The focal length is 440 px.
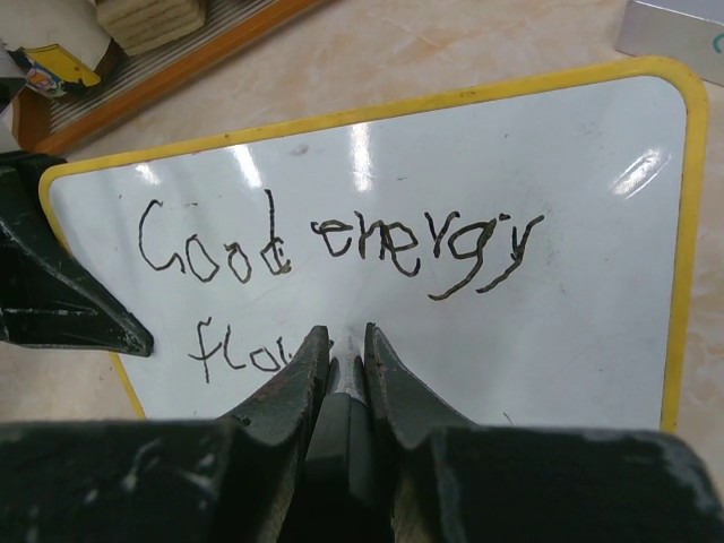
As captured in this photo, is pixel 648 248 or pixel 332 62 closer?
pixel 648 248

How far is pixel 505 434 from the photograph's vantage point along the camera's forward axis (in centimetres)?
3.8

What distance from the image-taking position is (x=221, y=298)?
9.10 inches

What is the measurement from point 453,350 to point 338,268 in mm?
64

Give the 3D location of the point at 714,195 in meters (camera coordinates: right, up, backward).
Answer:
(0.217, 0.050, -0.270)

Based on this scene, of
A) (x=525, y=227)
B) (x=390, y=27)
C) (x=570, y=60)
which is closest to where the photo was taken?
(x=525, y=227)

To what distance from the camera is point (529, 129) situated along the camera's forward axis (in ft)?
0.522

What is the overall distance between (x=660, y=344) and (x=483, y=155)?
0.102 m

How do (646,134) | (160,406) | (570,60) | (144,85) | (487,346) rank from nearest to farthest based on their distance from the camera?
(646,134) < (487,346) < (160,406) < (570,60) < (144,85)

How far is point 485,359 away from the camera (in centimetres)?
19.9

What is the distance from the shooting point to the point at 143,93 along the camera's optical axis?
462 millimetres

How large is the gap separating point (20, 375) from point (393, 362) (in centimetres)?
45.0

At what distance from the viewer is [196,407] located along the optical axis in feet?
0.888

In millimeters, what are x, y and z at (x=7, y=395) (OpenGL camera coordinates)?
(-331, -112, -409)

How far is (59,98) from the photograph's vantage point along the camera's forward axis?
50.4 cm

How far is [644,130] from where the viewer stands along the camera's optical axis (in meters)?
0.147

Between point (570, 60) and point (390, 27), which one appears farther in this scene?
point (390, 27)

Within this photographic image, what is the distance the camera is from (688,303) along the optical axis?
16.3cm

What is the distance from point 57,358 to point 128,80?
0.306 meters

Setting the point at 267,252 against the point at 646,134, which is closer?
the point at 646,134

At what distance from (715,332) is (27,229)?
1.247 ft

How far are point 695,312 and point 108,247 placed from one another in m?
0.332

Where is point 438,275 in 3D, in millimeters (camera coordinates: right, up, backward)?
(33, 0, -190)
